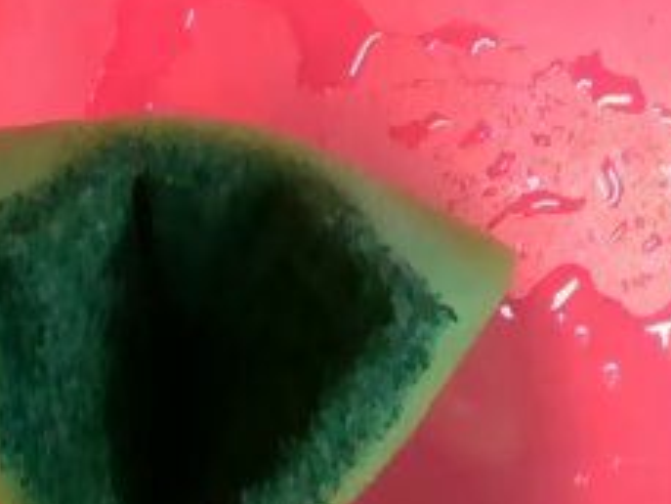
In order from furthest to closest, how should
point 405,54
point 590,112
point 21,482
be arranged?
point 590,112 → point 405,54 → point 21,482

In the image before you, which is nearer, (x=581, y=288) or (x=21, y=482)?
(x=21, y=482)

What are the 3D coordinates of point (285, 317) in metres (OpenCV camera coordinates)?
(-0.004, 0.005, 0.077)

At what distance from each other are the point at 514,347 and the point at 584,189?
36 mm

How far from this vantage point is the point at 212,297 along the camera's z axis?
3.08 inches

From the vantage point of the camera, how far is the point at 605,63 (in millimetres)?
206

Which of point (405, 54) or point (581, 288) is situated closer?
point (405, 54)

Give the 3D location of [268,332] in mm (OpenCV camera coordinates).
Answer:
(-6, 6, 77)

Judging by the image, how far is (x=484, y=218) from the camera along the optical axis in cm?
20.2

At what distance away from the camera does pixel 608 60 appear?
20.6 centimetres

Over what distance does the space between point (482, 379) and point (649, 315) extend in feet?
0.145

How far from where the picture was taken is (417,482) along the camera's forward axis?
209mm

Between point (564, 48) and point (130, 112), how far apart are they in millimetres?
91

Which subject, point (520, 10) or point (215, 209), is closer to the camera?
point (215, 209)

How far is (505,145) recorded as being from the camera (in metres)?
0.199

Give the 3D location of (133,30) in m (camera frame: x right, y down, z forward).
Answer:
(-0.035, -0.038, 0.158)

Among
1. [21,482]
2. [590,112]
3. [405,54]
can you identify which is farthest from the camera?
[590,112]

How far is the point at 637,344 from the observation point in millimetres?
229

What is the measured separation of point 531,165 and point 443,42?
34 millimetres

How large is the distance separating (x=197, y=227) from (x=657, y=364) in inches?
7.04

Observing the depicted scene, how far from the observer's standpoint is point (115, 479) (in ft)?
0.236

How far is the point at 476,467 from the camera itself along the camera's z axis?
0.708 ft

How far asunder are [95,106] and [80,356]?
9.4 cm
